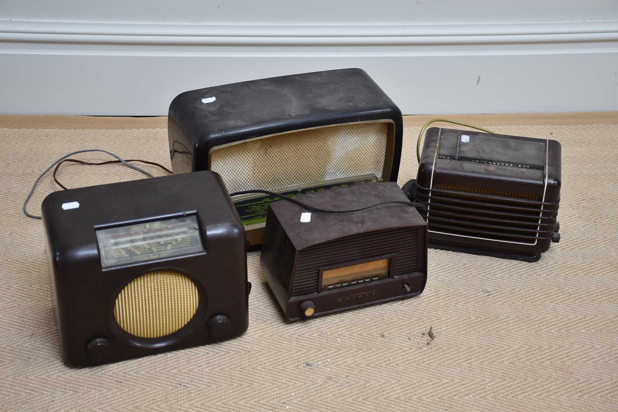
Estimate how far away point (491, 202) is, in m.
1.490
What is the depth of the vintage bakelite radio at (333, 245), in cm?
134.5
